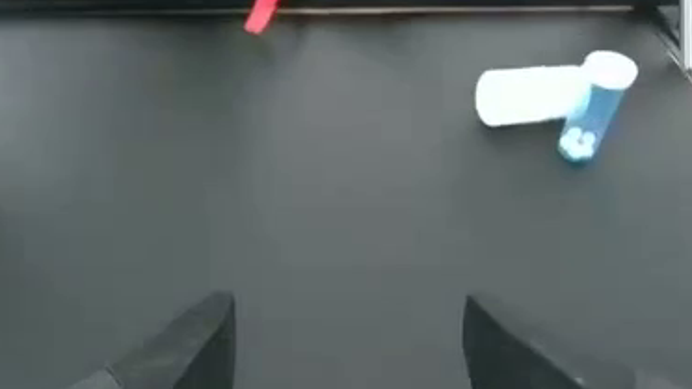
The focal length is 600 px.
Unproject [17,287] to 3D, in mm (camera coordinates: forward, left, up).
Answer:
(283, 162, -46)

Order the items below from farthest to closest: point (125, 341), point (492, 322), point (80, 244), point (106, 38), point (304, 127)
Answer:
point (106, 38)
point (304, 127)
point (80, 244)
point (125, 341)
point (492, 322)

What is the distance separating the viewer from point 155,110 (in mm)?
383

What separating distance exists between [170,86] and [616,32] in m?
0.34

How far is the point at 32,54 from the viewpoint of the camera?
0.42m

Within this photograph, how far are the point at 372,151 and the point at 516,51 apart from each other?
6.30 inches

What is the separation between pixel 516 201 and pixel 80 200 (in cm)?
24.4

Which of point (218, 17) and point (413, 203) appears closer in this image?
point (413, 203)

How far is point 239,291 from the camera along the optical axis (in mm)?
292

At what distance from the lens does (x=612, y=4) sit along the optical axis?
50.9cm

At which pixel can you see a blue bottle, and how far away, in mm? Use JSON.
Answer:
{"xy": [596, 112], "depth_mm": 354}

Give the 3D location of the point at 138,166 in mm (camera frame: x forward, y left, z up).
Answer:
(348, 123, 16)

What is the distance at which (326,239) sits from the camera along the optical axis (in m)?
0.32

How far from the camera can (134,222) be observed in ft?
1.04

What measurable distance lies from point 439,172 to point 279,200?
0.10 meters

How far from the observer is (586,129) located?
36.3 centimetres

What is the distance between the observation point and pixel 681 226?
343 mm

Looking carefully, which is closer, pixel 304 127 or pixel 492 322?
pixel 492 322
